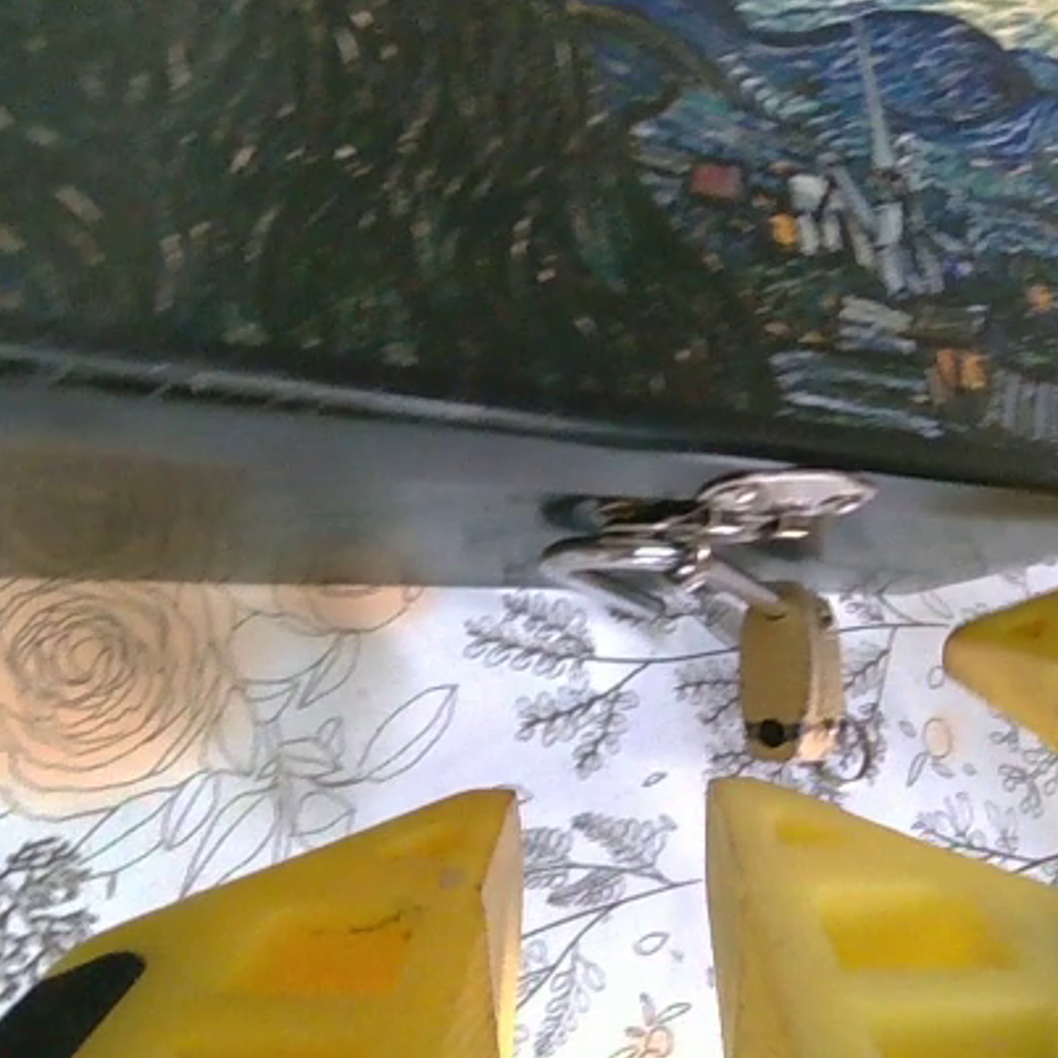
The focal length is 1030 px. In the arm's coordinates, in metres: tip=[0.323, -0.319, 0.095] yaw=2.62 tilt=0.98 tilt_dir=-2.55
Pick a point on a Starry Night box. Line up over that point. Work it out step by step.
Starry Night box: at (251, 201)
Where the gripper would land: (615, 834)
Gap right in the image ≈ -0.042 m
Gap up in the image ≈ 0.047 m
Image right, in the arm's axes = (cos(yaw), sin(yaw)) = (cos(2.62), sin(2.62)) = (-0.867, 0.498)
Image up, in the arm's axes = (-sin(yaw), cos(yaw)) = (-0.498, -0.867)
Move = gap right · image right + gap up · image up = -0.042 · (-0.867, 0.498) + 0.047 · (-0.498, -0.867) = (0.013, -0.062) m
New position = tip + move = (0.323, -0.319) + (0.013, -0.062) = (0.336, -0.381) m
Distance to move = √(0.013² + (-0.062)²) = 0.063 m
Lined up to begin with (within 0.02 m)? 0.063 ≥ 0.02, so no
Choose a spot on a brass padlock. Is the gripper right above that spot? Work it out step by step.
Brass padlock: at (788, 640)
Where the gripper would land: (615, 834)
Gap right in the image ≈ 0.064 m
Gap up in the image ≈ 0.033 m
Image right, in the arm's axes = (cos(yaw), sin(yaw)) = (cos(2.62), sin(2.62)) = (-0.867, 0.498)
Image up, in the arm's axes = (-sin(yaw), cos(yaw)) = (-0.498, -0.867)
Move = gap right · image right + gap up · image up = 0.064 · (-0.867, 0.498) + 0.033 · (-0.498, -0.867) = (-0.072, 0.003) m
New position = tip + move = (0.323, -0.319) + (-0.072, 0.003) = (0.251, -0.316) m
Distance to move = √((-0.072)² + 0.003²) = 0.072 m
Lined up (within 0.02 m)? 0.072 ≥ 0.02, so no
